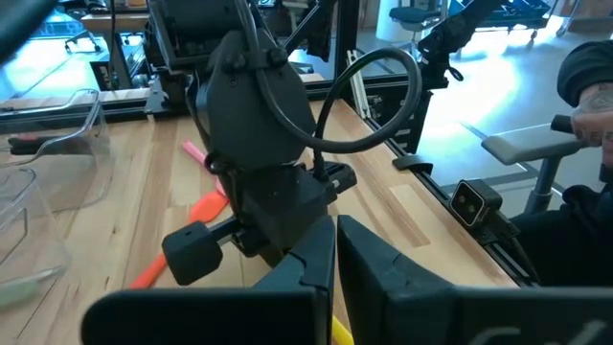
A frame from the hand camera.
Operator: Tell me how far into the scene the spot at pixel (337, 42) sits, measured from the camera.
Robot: 0.651 m
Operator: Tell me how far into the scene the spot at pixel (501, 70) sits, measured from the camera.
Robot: 3.504 m
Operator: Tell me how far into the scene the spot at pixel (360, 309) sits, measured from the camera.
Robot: 0.076 m
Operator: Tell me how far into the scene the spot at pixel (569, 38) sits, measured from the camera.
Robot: 4.547 m
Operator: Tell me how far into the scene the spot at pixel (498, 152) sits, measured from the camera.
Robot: 0.710 m
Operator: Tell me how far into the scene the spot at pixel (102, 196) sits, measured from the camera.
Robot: 0.432 m
